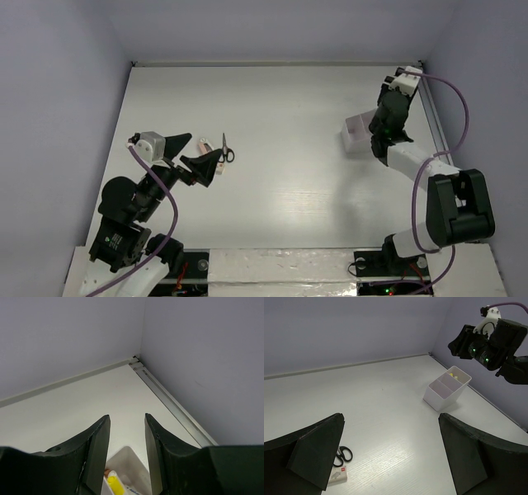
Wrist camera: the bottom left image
Measured along the approach axis, the fingertips are short of the metal rail @ column 173, row 402 by 20.9 cm.
The side offset from the fingertips to the yellow-ended pen @ column 116, row 483 works out to 1.7 cm to the left.
The lateral correction needed for the metal rail @ column 173, row 402 is to the right.
With respect to the gripper tips, the lateral displacement of the container @ column 132, row 455 is 0.5 cm to the right.
